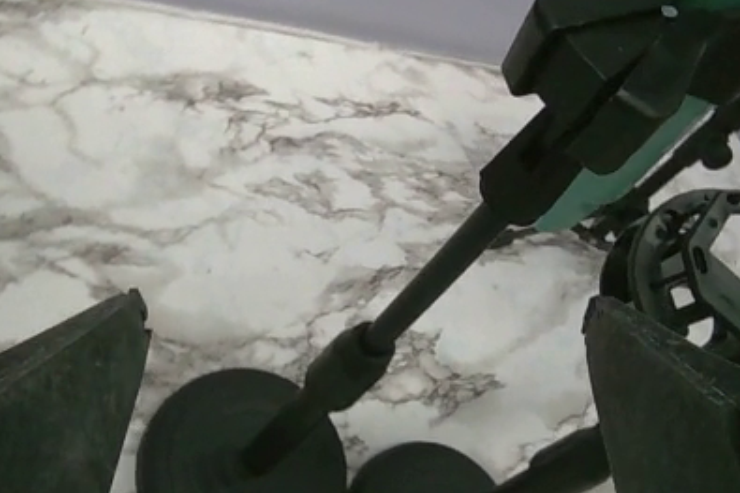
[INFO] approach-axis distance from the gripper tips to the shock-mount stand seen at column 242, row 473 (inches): 2.3
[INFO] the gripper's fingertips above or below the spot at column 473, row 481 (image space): above
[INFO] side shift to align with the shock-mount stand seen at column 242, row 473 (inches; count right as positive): -2.7
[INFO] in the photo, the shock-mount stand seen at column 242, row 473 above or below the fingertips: below
